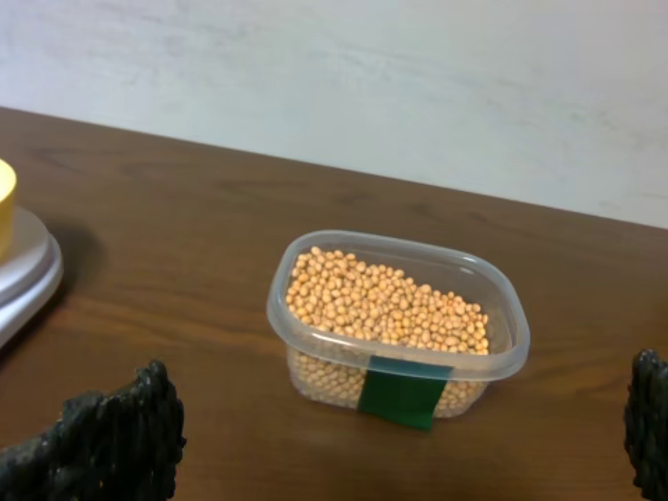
| gripper advance needed to reach the white scale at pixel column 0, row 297 (cm) | 15.5 |
| the white scale lateral side vs the fingertips | left |
